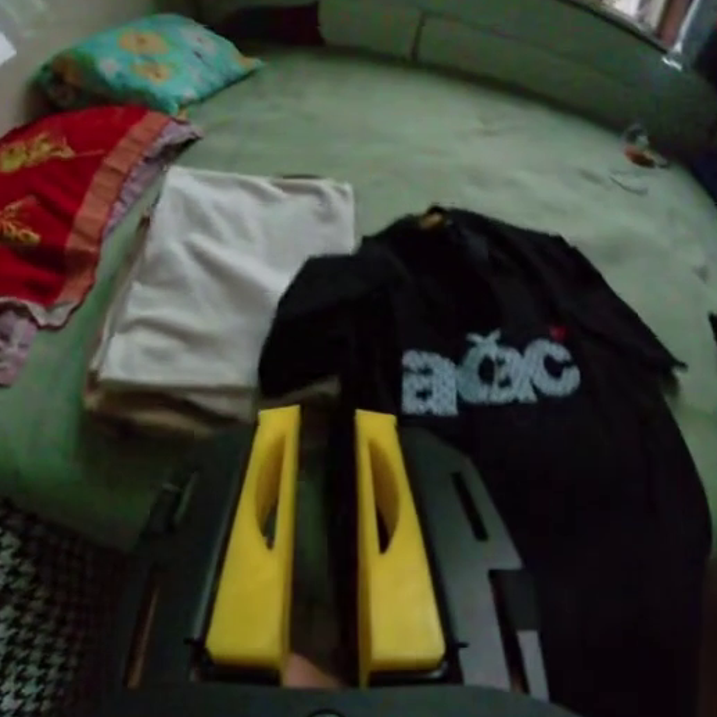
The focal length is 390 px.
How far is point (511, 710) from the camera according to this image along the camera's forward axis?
0.040 m

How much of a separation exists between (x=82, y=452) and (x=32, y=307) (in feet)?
0.848

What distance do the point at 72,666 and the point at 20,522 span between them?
29.1 centimetres

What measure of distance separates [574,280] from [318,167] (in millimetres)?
515

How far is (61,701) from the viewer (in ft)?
1.096

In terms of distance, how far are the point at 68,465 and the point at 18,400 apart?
126mm

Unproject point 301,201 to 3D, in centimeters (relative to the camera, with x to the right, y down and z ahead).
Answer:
(-7.4, -21.7, 51.7)

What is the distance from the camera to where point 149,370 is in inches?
13.79

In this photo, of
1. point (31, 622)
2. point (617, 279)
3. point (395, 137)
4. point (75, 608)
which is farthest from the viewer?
point (395, 137)

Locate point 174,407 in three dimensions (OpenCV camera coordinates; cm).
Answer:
(-18.4, 4.3, 35.9)

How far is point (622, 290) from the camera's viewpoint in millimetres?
647

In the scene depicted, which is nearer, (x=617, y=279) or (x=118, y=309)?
(x=118, y=309)

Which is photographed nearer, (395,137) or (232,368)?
(232,368)

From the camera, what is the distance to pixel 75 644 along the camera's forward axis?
1.344 feet

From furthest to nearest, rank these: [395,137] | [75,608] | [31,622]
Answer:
[395,137]
[75,608]
[31,622]

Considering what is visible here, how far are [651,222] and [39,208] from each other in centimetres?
134.9

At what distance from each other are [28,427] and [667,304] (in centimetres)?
108.6

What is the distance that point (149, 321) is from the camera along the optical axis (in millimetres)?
374

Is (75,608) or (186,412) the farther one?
(75,608)

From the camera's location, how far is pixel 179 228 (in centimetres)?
43.2

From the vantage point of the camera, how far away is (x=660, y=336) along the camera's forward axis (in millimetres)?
592

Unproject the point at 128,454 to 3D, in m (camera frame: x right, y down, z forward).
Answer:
(-0.254, 0.097, 0.372)

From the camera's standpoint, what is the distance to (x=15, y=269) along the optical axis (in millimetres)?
428
